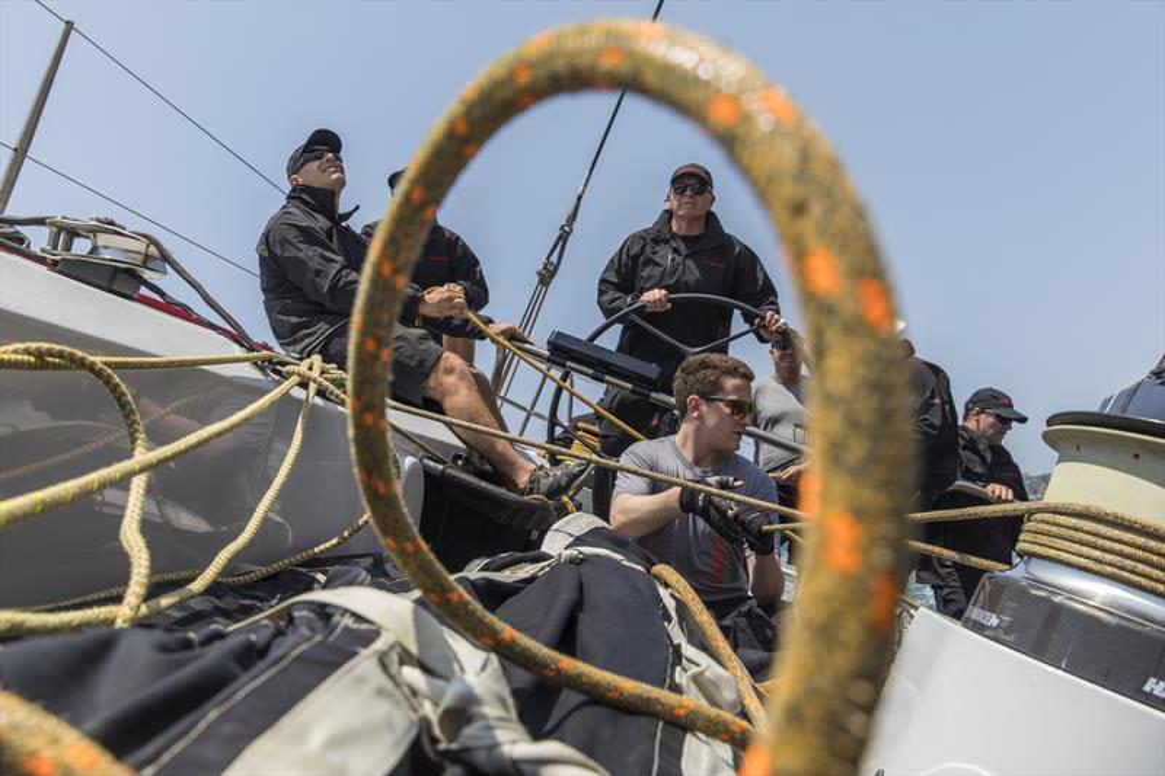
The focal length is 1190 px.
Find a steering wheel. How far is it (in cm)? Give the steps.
Position in the image: (660, 335)
Edges: (546, 411), (736, 300)
Apparent size = sqrt((736 - 546)^2 + (411 - 300)^2) = 220 px
Actual size: about 74.7 cm
Distance = focal length * actual size / apparent size = 1190 * 74.7 / 220 = 404.1 cm
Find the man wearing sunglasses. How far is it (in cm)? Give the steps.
Position in the image: (329, 299)
Edges: (280, 208), (554, 500)
Apparent size = sqrt((554 - 280)^2 + (500 - 208)^2) = 400 px
Actual size: about 127.0 cm
Distance = focal length * actual size / apparent size = 1190 * 127.0 / 400 = 377.8 cm
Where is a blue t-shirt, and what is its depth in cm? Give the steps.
Position in the image: (689, 529)
Edges: (651, 440), (741, 602)
Apparent size = sqrt((741 - 651)^2 + (602 - 440)^2) = 185 px
Actual size: about 52.1 cm
Distance = focal length * actual size / apparent size = 1190 * 52.1 / 185 = 335.1 cm
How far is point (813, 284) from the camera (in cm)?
138.2
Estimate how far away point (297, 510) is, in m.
2.793
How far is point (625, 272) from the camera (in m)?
4.565
